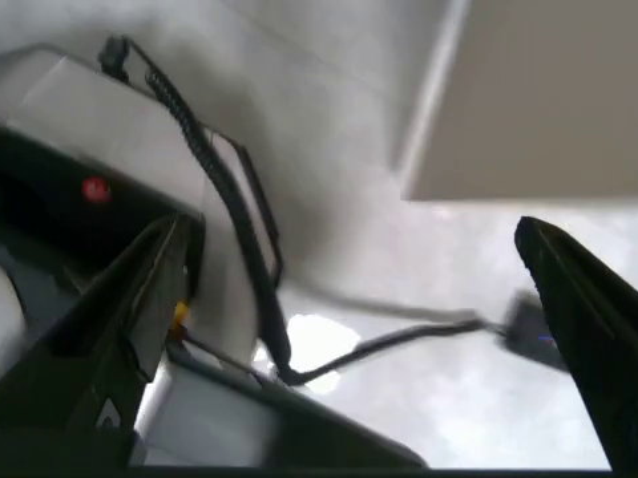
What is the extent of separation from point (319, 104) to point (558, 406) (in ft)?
2.379

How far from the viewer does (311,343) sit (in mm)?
799

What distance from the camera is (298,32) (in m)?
0.735

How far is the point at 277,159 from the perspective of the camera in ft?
2.441

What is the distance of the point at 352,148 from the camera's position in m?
0.750

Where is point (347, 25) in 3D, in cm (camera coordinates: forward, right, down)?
(74.0, 4.8, -36.2)

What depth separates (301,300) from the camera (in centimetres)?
78.5

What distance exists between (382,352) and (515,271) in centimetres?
28.5

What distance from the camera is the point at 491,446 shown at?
0.837m

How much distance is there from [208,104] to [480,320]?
61.1cm

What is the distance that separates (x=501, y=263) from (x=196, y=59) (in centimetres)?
64.1

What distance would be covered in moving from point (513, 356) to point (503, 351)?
0.026m

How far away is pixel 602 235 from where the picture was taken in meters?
0.814

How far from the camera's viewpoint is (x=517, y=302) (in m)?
0.785

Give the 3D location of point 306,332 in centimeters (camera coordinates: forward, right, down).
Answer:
(79.3, -2.3, 17.1)

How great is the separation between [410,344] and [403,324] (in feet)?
0.129

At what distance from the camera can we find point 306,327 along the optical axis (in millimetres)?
792

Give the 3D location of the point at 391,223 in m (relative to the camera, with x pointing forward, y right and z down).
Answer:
(0.776, 0.128, -0.026)
